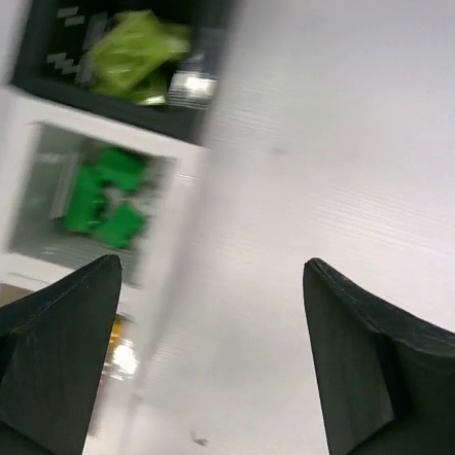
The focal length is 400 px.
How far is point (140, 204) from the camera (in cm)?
31.9
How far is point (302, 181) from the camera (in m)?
0.350
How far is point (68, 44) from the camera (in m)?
0.228
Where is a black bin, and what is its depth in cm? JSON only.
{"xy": [78, 1], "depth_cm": 22.5}
